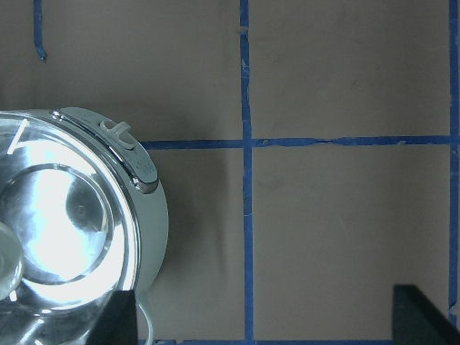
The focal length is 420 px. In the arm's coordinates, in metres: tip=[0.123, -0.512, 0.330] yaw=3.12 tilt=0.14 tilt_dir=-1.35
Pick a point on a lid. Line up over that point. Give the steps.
Lid: pixel (19, 169)
Going straight down, the gripper lands at: (252, 201)
Error right in the image: about -0.245 m
Error up in the image: about 0.045 m
Image right, in the arm's axes = (cos(yaw), sin(yaw)) = (cos(3.12), sin(3.12)) = (-1.000, 0.022)
Image up, in the arm's axes = (-sin(yaw), cos(yaw)) = (-0.022, -1.000)
Move = error right * image right + error up * image up = -0.245 * (-1.000, 0.022) + 0.045 * (-0.022, -1.000) = (0.244, -0.050) m
New position = tip + move = (0.123, -0.512) + (0.244, -0.050) = (0.367, -0.562) m
Distance to move = sqrt(0.244^2 + (-0.050)^2) = 0.249 m
Lined up already (within 0.02 m)? 0.249 >= 0.02, so no
